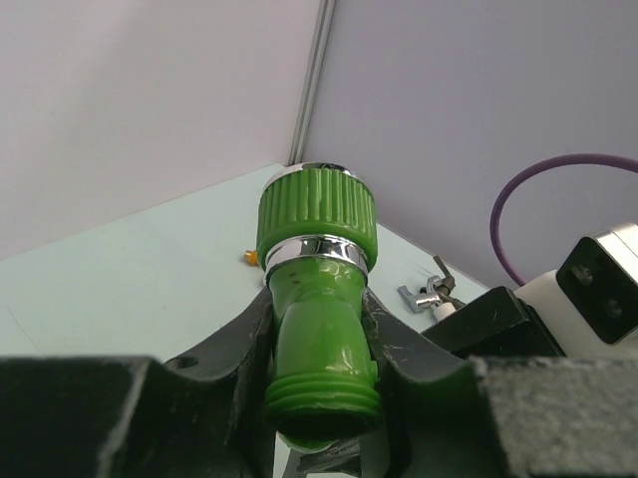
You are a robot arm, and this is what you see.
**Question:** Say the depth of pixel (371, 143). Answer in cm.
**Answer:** 94 centimeters from the camera.

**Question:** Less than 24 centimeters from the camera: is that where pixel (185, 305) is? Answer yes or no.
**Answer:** No

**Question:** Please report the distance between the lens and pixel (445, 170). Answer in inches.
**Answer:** It's about 34 inches away.

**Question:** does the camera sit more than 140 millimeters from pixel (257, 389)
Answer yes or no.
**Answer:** No

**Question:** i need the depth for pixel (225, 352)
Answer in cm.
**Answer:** Looks like 8 centimeters.

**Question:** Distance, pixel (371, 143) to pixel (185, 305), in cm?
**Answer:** Approximately 58 centimeters.

